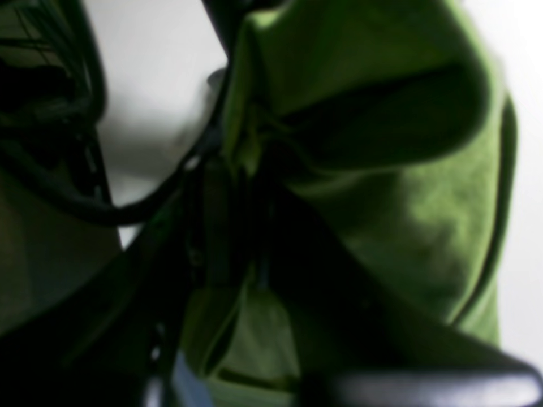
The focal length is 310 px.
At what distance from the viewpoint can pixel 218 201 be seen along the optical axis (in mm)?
93

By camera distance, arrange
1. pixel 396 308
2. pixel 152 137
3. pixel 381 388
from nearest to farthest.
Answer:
pixel 381 388, pixel 396 308, pixel 152 137

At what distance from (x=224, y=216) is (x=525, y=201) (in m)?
0.264

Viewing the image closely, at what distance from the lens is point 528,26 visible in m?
0.289

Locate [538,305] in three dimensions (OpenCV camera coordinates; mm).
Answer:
(192, 74, 245)

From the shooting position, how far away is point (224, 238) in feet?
0.312

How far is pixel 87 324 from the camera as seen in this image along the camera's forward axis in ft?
0.161

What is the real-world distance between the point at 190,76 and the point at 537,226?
0.946ft

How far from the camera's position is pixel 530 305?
0.799ft

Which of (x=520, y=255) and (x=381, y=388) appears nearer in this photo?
(x=381, y=388)

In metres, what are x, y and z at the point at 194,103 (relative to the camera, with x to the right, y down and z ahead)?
(-0.060, -0.078, 0.235)

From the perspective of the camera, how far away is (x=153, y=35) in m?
0.236

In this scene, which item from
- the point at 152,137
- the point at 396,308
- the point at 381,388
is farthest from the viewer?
the point at 152,137

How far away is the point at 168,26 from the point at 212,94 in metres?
0.067

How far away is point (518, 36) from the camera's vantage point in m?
0.286

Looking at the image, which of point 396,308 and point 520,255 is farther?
point 520,255

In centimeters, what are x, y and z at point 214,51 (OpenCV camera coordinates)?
(-4.6, -12.1, 24.2)

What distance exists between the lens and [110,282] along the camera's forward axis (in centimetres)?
6.1

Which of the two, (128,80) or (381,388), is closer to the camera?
(381,388)

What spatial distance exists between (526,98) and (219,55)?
0.826ft

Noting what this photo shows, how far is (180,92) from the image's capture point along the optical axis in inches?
9.23

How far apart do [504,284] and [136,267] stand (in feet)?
0.882

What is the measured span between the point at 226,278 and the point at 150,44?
0.714 feet
